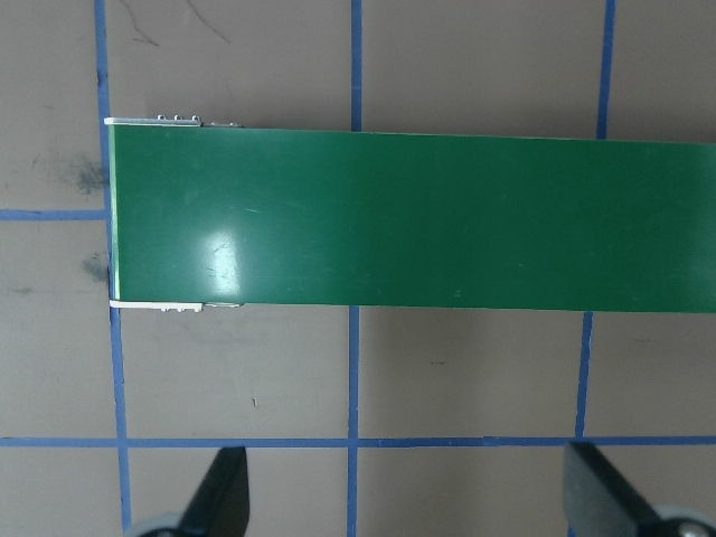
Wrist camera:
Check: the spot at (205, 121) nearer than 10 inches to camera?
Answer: no
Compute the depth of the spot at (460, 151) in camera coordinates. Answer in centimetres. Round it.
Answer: I'd say 44 centimetres.
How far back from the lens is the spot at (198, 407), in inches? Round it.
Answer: I'd estimate 21 inches.
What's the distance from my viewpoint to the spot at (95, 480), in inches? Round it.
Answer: The camera is 21 inches from the spot at (95, 480).
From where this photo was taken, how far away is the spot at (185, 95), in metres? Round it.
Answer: It's about 0.50 metres away.
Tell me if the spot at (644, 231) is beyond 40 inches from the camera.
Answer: no
